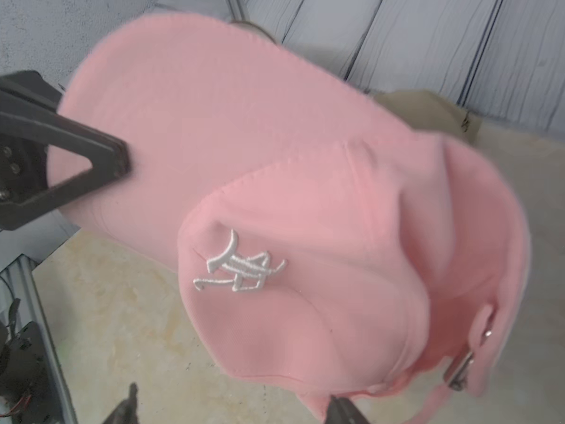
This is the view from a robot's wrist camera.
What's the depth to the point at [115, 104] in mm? 134 millimeters.
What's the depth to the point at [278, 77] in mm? 131 millimeters.
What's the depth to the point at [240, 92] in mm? 133 millimeters.
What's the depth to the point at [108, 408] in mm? 392 millimeters.
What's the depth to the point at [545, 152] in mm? 462 millimeters.
